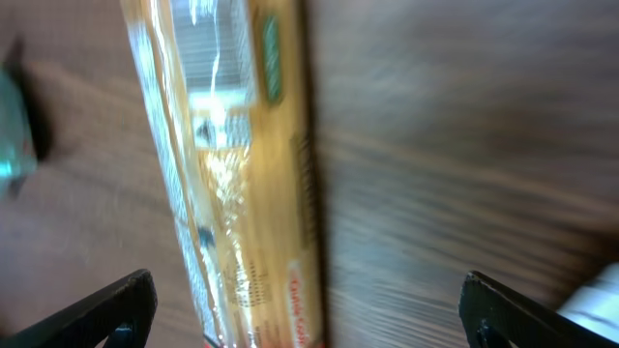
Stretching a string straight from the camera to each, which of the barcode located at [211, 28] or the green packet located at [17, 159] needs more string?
The green packet.
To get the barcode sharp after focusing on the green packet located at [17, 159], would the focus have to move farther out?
No.
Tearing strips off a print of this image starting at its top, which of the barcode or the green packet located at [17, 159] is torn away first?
The barcode.
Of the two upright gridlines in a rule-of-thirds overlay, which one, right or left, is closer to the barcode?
Left.
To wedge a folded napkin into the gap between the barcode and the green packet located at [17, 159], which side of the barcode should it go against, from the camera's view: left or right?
Left.
